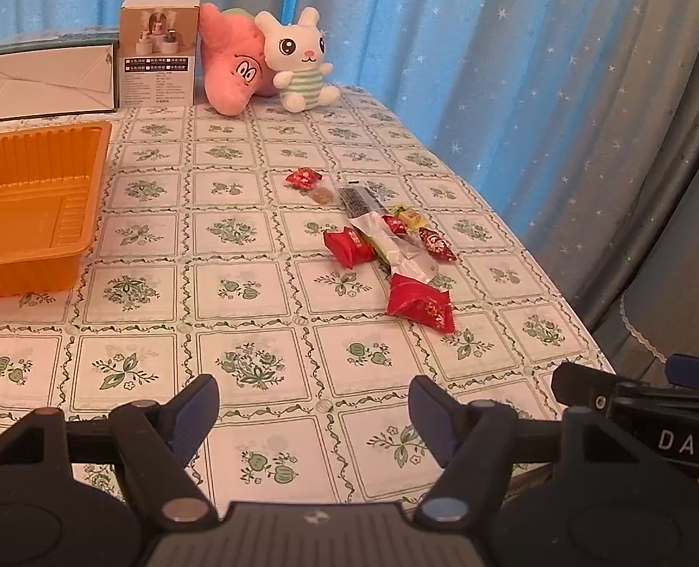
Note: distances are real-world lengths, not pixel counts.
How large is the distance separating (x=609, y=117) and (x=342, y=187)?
3.076 ft

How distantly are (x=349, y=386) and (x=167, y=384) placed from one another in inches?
5.71

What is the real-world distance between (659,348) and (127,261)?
4.531ft

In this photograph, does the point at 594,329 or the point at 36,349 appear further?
the point at 594,329

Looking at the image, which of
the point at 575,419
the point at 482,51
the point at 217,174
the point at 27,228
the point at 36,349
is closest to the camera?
the point at 575,419

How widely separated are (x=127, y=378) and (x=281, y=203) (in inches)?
11.43

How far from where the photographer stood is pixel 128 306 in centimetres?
36.1

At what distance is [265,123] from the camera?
2.260 feet

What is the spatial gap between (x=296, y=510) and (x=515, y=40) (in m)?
1.094

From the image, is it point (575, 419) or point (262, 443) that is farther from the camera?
point (262, 443)

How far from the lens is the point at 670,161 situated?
1.025 meters

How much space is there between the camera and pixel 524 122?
1076 mm

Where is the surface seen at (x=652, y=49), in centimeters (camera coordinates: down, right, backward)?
(-62.4, 84.2, -87.1)

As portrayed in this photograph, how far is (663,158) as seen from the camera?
1.033m

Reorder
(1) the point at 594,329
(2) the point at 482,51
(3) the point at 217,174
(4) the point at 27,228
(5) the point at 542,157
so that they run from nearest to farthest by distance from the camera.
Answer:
(4) the point at 27,228
(3) the point at 217,174
(2) the point at 482,51
(5) the point at 542,157
(1) the point at 594,329

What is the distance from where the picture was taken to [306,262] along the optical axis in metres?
0.454

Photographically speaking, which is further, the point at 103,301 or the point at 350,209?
the point at 350,209

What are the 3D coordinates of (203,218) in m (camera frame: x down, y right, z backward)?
(-0.073, -0.162, -0.474)

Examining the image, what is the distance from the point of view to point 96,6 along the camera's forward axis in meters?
0.778

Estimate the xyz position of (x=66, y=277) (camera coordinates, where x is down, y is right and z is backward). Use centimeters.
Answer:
(-0.5, -24.9, -33.5)

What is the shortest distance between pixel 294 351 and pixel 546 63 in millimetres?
1021

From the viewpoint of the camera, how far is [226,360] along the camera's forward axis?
34.6 cm

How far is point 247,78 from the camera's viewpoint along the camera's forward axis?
696mm
